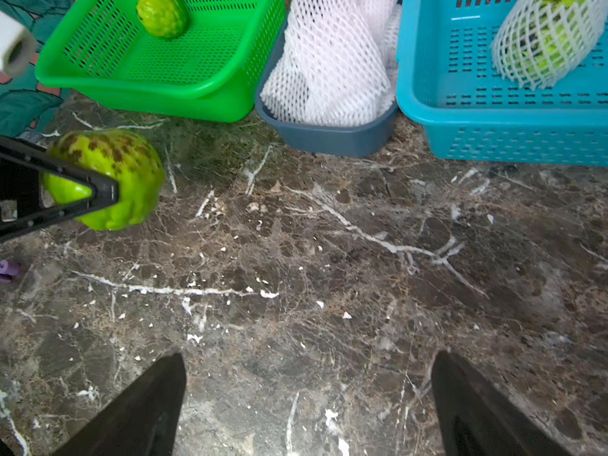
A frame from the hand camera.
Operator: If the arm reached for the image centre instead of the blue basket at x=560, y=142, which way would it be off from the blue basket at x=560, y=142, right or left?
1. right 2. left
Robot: 2
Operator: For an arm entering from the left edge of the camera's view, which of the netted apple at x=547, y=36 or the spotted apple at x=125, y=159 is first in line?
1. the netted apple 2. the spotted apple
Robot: 2
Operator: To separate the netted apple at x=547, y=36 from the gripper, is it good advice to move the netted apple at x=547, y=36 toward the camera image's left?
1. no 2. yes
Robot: 1
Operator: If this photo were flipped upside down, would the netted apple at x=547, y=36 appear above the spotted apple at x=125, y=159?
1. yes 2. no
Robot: 2
